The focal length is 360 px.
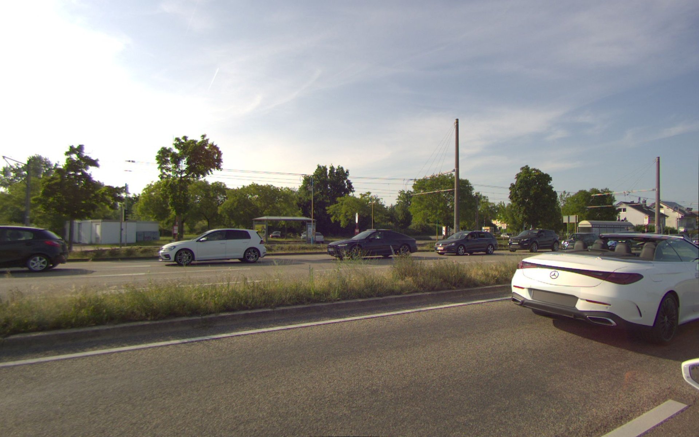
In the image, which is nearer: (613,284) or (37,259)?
(613,284)

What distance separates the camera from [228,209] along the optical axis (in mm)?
43339

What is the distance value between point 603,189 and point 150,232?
2824 inches

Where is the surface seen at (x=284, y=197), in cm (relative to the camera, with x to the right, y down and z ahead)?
(-886, -299, 4697)

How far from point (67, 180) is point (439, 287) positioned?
2184 cm

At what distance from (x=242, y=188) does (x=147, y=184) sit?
1615 centimetres

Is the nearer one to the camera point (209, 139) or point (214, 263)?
point (214, 263)

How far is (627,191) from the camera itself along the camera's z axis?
2009 inches

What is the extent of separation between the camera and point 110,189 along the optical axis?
75.2 feet

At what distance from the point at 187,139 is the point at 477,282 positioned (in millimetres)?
18705

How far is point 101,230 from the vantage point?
41213 millimetres

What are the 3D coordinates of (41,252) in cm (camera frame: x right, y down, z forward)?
(-1009, 97, 1164)

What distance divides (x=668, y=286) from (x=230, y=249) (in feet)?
45.1

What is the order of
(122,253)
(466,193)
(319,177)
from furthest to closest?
1. (319,177)
2. (466,193)
3. (122,253)

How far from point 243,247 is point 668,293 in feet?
44.8

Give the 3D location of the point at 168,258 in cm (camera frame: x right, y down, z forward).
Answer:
(-708, 137, 1379)

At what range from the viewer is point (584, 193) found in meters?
63.4

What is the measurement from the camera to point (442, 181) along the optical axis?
52.2m

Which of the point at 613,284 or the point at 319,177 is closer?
the point at 613,284

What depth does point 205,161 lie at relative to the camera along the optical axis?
19987mm

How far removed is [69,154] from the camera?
21.1 metres

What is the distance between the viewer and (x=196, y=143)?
64.6ft

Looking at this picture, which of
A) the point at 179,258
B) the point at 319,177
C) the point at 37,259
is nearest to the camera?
the point at 37,259
